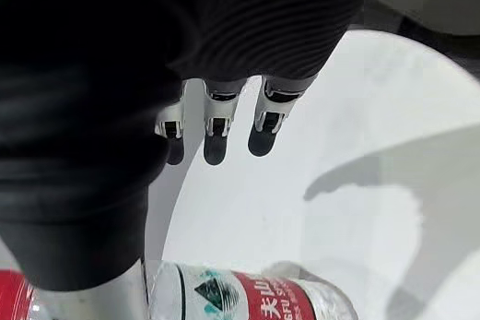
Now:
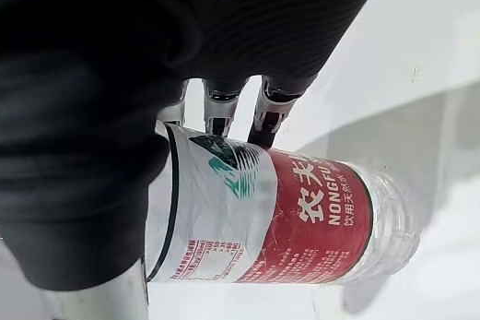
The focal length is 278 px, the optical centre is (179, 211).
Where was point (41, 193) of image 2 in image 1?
on the gripper
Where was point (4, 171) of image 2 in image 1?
on the gripper
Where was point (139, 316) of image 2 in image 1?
on the gripper
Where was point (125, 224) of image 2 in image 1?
on the gripper
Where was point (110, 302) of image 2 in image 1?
on the gripper
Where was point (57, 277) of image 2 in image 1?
on the gripper
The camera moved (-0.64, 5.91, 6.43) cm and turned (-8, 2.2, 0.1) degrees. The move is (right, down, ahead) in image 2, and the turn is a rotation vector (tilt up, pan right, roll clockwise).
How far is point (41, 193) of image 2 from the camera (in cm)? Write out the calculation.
Match in image 1: it moves with the camera, so can't triangulate
Estimated depth ≈ 4.8 cm
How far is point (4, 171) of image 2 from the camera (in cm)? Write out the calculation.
Match in image 1: it moves with the camera, so can't triangulate
Estimated depth ≈ 4.8 cm
